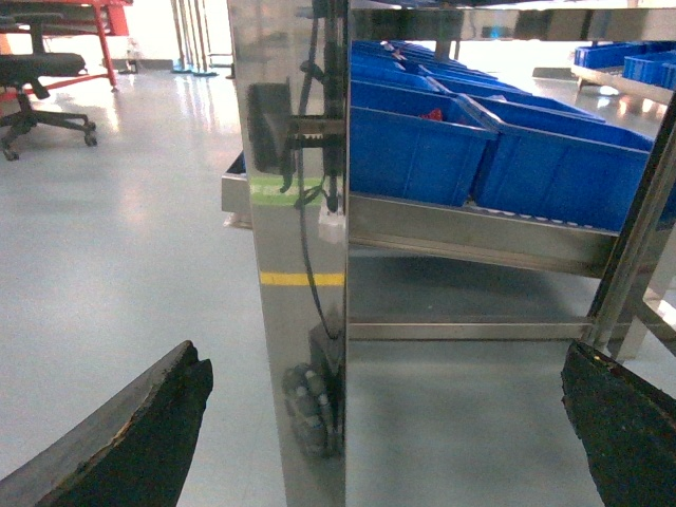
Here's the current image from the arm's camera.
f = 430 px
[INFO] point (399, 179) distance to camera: 85.5 cm
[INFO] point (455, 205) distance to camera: 88.2 cm
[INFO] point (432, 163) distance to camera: 83.4 cm
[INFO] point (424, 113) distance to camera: 109.7 cm
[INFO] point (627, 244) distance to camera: 80.7 cm
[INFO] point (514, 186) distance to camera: 86.4 cm
